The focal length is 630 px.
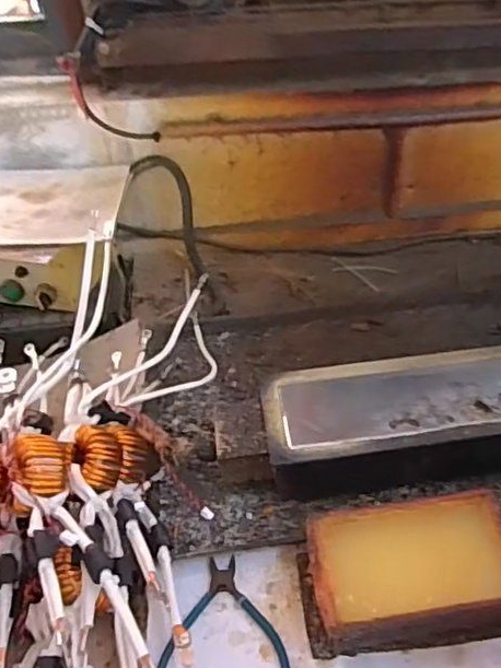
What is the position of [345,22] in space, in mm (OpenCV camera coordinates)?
(141, -419, 975)

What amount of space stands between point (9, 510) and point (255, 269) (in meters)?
0.578

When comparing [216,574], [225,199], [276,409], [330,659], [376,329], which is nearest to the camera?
[330,659]

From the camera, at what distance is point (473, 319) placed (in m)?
0.921

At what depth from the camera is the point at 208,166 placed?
1096mm

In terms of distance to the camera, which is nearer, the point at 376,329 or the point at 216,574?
the point at 216,574

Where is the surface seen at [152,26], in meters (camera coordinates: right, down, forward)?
(-0.119, -0.396, 0.984)

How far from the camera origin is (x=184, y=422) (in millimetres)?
839

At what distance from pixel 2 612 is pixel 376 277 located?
0.744m

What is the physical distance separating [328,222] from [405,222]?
5.41 inches

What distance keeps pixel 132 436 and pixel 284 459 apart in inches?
7.45

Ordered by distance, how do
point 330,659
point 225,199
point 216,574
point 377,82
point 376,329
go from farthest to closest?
1. point 225,199
2. point 377,82
3. point 376,329
4. point 216,574
5. point 330,659

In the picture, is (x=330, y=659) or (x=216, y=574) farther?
(x=216, y=574)

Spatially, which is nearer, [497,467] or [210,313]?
[497,467]

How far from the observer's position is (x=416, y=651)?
1.843 ft

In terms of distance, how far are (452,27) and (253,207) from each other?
402 millimetres

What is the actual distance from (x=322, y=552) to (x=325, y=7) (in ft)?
2.476

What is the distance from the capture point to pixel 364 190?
1137mm

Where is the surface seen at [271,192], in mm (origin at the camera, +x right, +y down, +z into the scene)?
(44, -223, 1134)

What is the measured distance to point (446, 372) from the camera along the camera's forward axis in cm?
74.6

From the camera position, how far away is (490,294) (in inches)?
38.16

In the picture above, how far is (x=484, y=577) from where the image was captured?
0.532 metres

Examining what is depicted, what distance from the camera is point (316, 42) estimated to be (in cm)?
98.1
